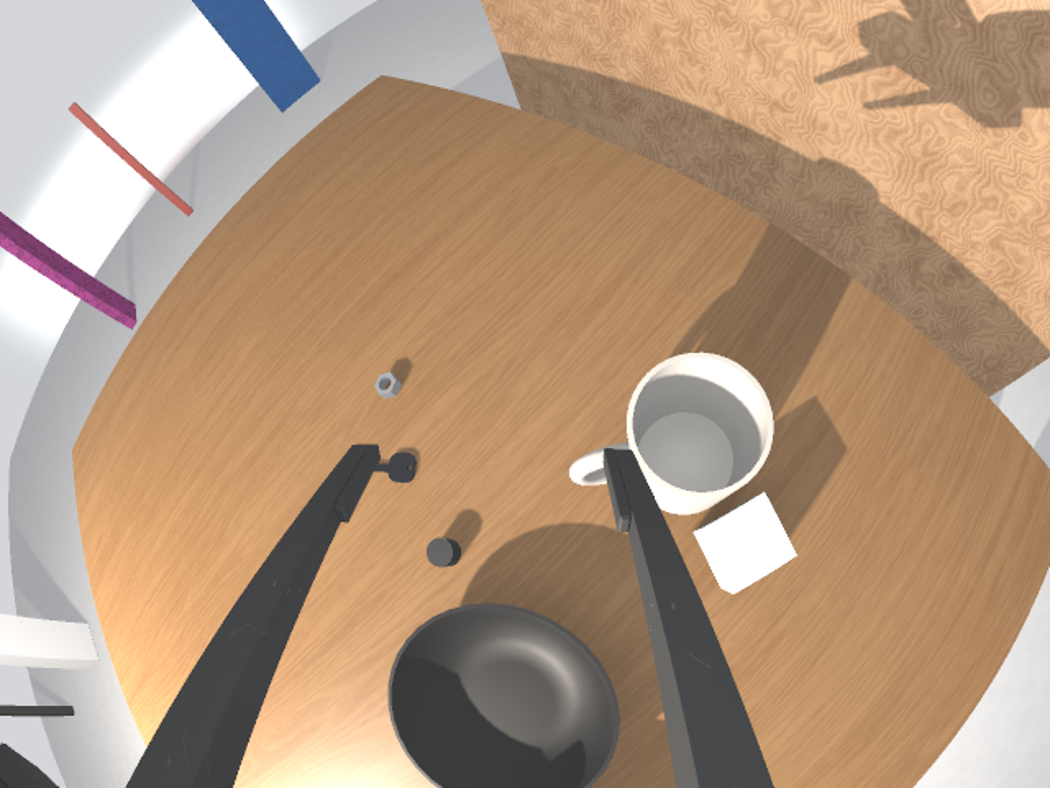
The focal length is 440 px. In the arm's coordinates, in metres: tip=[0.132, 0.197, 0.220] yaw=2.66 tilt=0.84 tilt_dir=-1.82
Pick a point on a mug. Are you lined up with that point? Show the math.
Mug: pixel (693, 432)
Spot straight below the gripper: (591, 518)
Offset right in the image ≈ 0.073 m
Offset up in the image ≈ 0.055 m
Image right, in the arm's axes = (cos(yaw), sin(yaw)) = (cos(2.66), sin(2.66)) = (-0.886, 0.463)
Image up, in the arm's axes = (-sin(yaw), cos(yaw)) = (-0.463, -0.886)
Move = offset right * image right + offset up * image up = 0.073 * (-0.886, 0.463) + 0.055 * (-0.463, -0.886) = (-0.090, -0.015) m
Target = tip + move = (0.132, 0.197) + (-0.090, -0.015) = (0.042, 0.182) m
Length of the move = sqrt((-0.090)^2 + (-0.015)^2) = 0.091 m
Lined up (within 0.02 m)? 0.091 >= 0.02, so no
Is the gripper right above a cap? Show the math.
Cap: pixel (443, 552)
Spot straight below the gripper: (591, 518)
Offset right in the image ≈ -0.102 m
Offset up in the image ≈ -0.025 m
Image right, in the arm's axes = (cos(yaw), sin(yaw)) = (cos(2.66), sin(2.66)) = (-0.886, 0.463)
Image up, in the arm's axes = (-sin(yaw), cos(yaw)) = (-0.463, -0.886)
Move = offset right * image right + offset up * image up = -0.102 * (-0.886, 0.463) + (-0.025) * (-0.463, -0.886) = (0.102, -0.025) m
Target = tip + move = (0.132, 0.197) + (0.102, -0.025) = (0.234, 0.172) m
Length of the move = sqrt(0.102^2 + (-0.025)^2) = 0.105 m
Lined up (within 0.02 m)? 0.105 >= 0.02, so no
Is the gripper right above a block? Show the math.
Block: pixel (745, 544)
Spot straight below the gripper: (591, 518)
Offset right in the image ≈ 0.095 m
Offset up in the image ≈ -0.024 m
Image right, in the arm's axes = (cos(yaw), sin(yaw)) = (cos(2.66), sin(2.66)) = (-0.886, 0.463)
Image up, in the arm's axes = (-sin(yaw), cos(yaw)) = (-0.463, -0.886)
Move = offset right * image right + offset up * image up = 0.095 * (-0.886, 0.463) + (-0.024) * (-0.463, -0.886) = (-0.073, 0.065) m
Target = tip + move = (0.132, 0.197) + (-0.073, 0.065) = (0.059, 0.262) m
Length of the move = sqrt((-0.073)^2 + 0.065^2) = 0.098 m
Lined up (within 0.02 m)? 0.098 >= 0.02, so no
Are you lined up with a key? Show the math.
Key: pixel (399, 468)
Spot straight below the gripper: (591, 518)
Offset right in the image ≈ -0.151 m
Offset up in the image ≈ 0.038 m
Image right, in the arm's axes = (cos(yaw), sin(yaw)) = (cos(2.66), sin(2.66)) = (-0.886, 0.463)
Image up, in the arm's axes = (-sin(yaw), cos(yaw)) = (-0.463, -0.886)
Move = offset right * image right + offset up * image up = -0.151 * (-0.886, 0.463) + 0.038 * (-0.463, -0.886) = (0.116, -0.104) m
Target = tip + move = (0.132, 0.197) + (0.116, -0.104) = (0.248, 0.093) m
Length of the move = sqrt(0.116^2 + (-0.104)^2) = 0.156 m
Lined up (within 0.02 m)? 0.156 >= 0.02, so no
